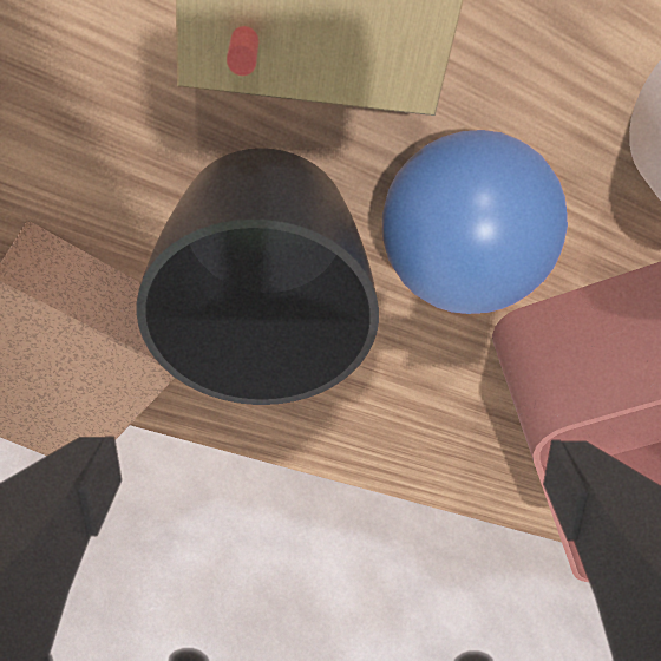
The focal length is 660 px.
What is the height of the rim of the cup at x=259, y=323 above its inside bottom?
Roughly 5.1 cm
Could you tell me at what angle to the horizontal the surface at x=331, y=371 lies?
Roughly 88 deg
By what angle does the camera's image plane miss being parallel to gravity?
Roughly 49 deg
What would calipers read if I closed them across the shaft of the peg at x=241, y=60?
Roughly 0.7 cm
